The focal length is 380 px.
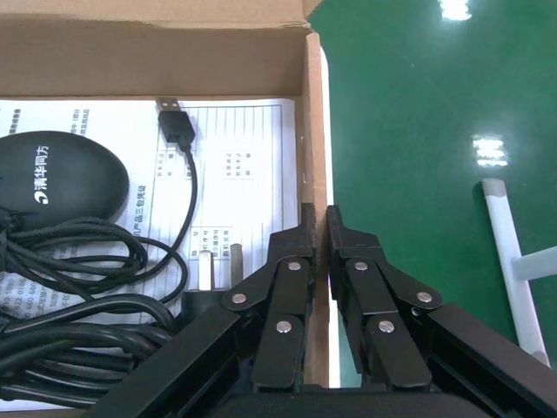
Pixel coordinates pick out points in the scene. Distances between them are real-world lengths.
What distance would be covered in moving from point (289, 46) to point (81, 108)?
135 millimetres

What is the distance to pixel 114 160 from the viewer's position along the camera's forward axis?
0.214m

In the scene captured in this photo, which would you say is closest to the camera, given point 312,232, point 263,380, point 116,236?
point 263,380

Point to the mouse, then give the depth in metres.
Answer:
[33,178], 0.195 metres

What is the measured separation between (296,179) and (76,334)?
13.5cm

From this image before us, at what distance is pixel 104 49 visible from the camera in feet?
0.672

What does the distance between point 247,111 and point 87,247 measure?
0.399 ft

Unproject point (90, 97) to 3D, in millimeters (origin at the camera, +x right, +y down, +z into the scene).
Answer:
(-117, -69, 244)

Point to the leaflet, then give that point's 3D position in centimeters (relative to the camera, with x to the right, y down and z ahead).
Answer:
[233, 175], at (-2.6, -2.0, 22.8)

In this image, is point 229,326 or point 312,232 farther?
point 312,232

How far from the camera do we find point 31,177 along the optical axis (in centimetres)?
19.5

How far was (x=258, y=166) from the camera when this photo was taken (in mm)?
230

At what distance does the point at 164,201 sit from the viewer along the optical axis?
0.729 ft

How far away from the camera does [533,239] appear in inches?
10.81

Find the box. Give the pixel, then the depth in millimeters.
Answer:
(316, 131), 162 millimeters

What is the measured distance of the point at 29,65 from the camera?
217mm

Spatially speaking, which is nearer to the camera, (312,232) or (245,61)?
(312,232)

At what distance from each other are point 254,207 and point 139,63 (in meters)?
0.102

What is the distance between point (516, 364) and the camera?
0.073 m

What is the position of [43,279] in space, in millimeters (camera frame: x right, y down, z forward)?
(-113, 34, 188)
